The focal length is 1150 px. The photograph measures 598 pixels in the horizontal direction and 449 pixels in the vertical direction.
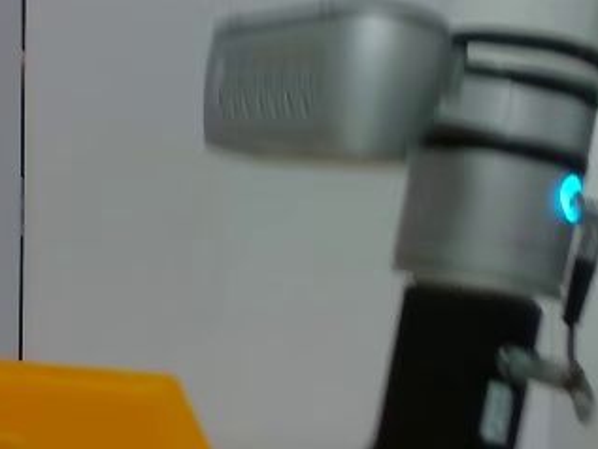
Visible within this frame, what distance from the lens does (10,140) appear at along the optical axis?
865 millimetres

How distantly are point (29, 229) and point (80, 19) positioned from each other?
0.545 ft

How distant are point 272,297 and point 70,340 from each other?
164 millimetres

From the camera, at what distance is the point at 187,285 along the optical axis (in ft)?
2.826

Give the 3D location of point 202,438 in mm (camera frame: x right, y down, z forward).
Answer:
(-46, 103, 551)

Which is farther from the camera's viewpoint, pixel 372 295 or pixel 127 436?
pixel 372 295

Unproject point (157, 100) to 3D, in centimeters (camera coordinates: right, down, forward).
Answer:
(-10.6, -9.3, 86.0)

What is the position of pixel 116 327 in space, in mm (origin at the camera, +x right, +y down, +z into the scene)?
(-140, 79, 874)

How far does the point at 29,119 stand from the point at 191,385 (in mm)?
240

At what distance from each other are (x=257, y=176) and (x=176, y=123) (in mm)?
74

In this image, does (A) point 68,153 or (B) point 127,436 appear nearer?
(B) point 127,436

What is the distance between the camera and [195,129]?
85.4 cm

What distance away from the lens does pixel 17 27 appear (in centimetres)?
87.2

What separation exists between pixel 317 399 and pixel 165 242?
16.3 cm

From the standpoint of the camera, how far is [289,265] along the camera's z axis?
2.771 feet

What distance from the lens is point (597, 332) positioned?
246.8cm

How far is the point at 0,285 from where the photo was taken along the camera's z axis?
86.2cm

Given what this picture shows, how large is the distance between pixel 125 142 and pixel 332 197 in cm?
16.5

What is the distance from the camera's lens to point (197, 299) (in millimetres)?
860

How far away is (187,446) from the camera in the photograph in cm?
55.2
